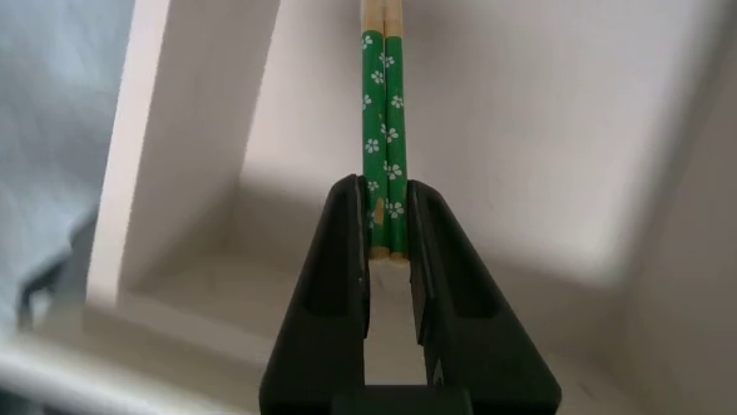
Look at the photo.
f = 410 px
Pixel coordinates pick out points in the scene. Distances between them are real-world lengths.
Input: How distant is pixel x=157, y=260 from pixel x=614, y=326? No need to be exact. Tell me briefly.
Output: I get 32 cm.
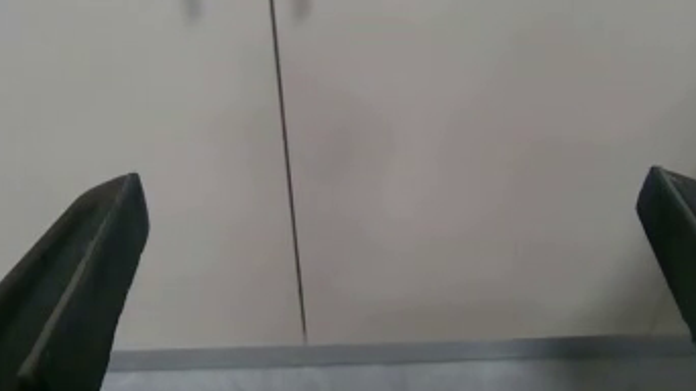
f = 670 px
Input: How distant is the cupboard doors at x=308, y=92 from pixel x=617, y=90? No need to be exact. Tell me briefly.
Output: I get 23 cm.
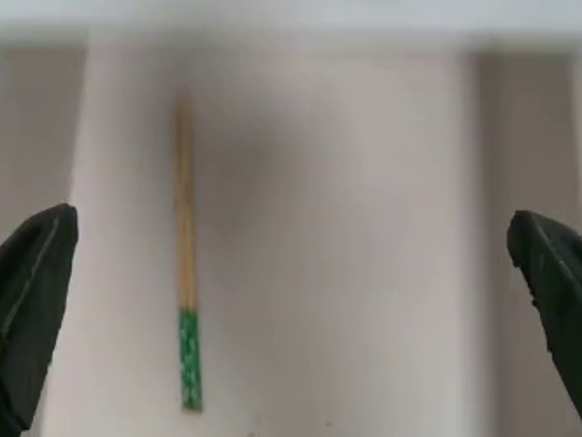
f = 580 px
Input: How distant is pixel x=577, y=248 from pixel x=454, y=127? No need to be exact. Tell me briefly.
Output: I get 32 cm.
